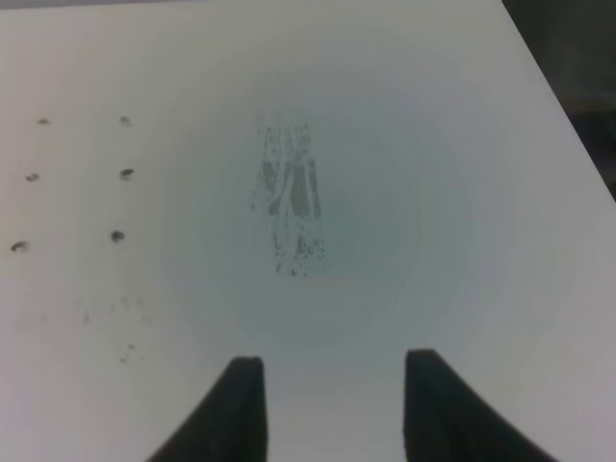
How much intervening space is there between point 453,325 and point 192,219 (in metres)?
0.215

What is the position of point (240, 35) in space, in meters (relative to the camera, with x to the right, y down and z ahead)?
(-0.071, -0.214, 0.626)

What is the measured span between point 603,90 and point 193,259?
1108 millimetres

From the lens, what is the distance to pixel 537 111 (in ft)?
1.820

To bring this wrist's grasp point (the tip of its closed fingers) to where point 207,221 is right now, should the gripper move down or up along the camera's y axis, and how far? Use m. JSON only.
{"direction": "up", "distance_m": 0.041}

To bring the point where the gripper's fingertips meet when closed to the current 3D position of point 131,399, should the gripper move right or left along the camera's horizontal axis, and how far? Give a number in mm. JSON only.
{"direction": "left", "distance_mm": 115}

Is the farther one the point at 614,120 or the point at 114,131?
the point at 614,120

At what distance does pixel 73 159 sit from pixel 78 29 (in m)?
0.203

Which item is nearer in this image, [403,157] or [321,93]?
[403,157]

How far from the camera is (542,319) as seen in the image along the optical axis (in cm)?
41.2

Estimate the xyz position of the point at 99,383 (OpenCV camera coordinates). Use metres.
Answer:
(-0.037, 0.027, 0.105)

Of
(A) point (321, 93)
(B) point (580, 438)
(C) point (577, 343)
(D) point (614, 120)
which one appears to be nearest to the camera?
(B) point (580, 438)

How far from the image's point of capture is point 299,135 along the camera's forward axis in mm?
527

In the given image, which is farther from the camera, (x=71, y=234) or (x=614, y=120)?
(x=614, y=120)

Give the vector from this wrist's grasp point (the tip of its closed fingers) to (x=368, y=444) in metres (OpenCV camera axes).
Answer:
(0.033, 0.097, 0.236)

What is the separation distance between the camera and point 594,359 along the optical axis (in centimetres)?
39.3

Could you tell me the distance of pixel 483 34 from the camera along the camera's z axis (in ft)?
2.078

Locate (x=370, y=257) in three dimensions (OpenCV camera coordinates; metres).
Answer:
(0.049, 0.017, 0.440)

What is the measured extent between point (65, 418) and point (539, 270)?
40.5 centimetres

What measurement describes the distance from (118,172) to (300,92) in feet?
0.623

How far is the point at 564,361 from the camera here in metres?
0.108

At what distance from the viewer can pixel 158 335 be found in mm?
398

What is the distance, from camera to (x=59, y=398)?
0.323ft

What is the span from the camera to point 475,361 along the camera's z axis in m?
0.390

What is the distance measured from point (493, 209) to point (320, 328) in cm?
18.1

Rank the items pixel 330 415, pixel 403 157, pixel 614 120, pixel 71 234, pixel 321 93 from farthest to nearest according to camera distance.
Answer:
pixel 614 120 > pixel 321 93 > pixel 403 157 > pixel 71 234 > pixel 330 415

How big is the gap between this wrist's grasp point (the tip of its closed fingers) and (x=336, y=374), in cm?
26.9
